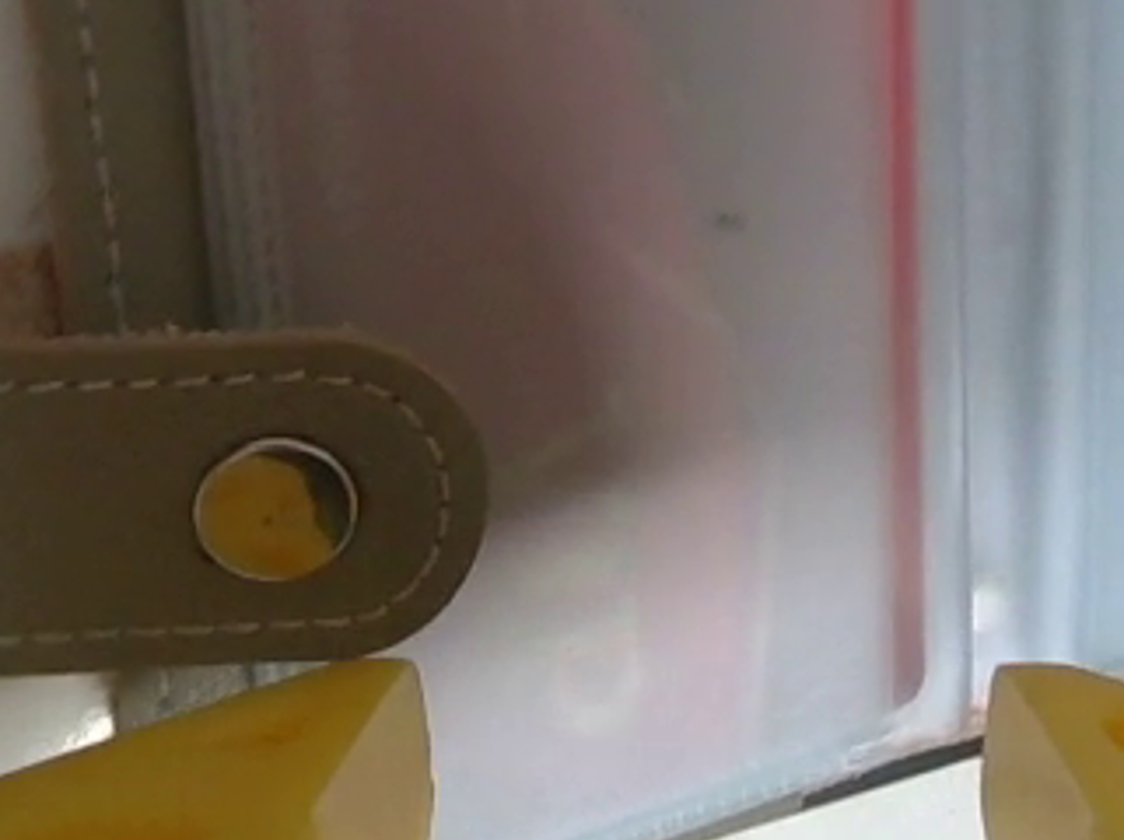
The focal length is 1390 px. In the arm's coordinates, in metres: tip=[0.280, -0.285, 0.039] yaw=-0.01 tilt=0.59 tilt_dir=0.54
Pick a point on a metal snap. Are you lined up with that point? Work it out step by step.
Metal snap: pixel (278, 512)
Where the gripper would land: (576, 606)
Error right in the image ≈ -0.026 m
Error up in the image ≈ 0.019 m
Image right, in the arm's axes = (cos(yaw), sin(yaw)) = (cos(-0.01), sin(-0.01)) = (1.000, -0.010)
Image up, in the arm's axes = (-sin(yaw), cos(yaw)) = (0.010, 1.000)
Move = error right * image right + error up * image up = -0.026 * (1.000, -0.010) + 0.019 * (0.010, 1.000) = (-0.026, 0.019) m
New position = tip + move = (0.280, -0.285) + (-0.026, 0.019) = (0.254, -0.266) m
Length of the move = sqrt((-0.026)^2 + 0.019^2) = 0.032 m
Lined up (within 0.02 m)? 0.032 >= 0.02, so no
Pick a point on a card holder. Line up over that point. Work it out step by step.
Card holder: pixel (99, 1)
Where the gripper would land: (576, 606)
Error right in the image ≈ -0.032 m
Error up in the image ≈ 0.049 m
Image right, in the arm's axes = (cos(yaw), sin(yaw)) = (cos(-0.01), sin(-0.01)) = (1.000, -0.010)
Image up, in the arm's axes = (-sin(yaw), cos(yaw)) = (0.010, 1.000)
Move = error right * image right + error up * image up = -0.032 * (1.000, -0.010) + 0.049 * (0.010, 1.000) = (-0.032, 0.049) m
New position = tip + move = (0.280, -0.285) + (-0.032, 0.049) = (0.248, -0.236) m
Length of the move = sqrt((-0.032)^2 + 0.049^2) = 0.059 m
Lined up already (within 0.02 m)? 0.059 >= 0.02, so no
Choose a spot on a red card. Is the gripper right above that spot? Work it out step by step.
Red card: pixel (572, 250)
Where the gripper would land: (576, 606)
Error right in the image ≈ 0.001 m
Error up in the image ≈ 0.029 m
Image right, in the arm's axes = (cos(yaw), sin(yaw)) = (cos(-0.01), sin(-0.01)) = (1.000, -0.010)
Image up, in the arm's axes = (-sin(yaw), cos(yaw)) = (0.010, 1.000)
Move = error right * image right + error up * image up = 0.001 * (1.000, -0.010) + 0.029 * (0.010, 1.000) = (0.001, 0.029) m
New position = tip + move = (0.280, -0.285) + (0.001, 0.029) = (0.281, -0.256) m
Length of the move = sqrt(0.001^2 + 0.029^2) = 0.029 m
Lined up (within 0.02 m)? 0.029 >= 0.02, so no
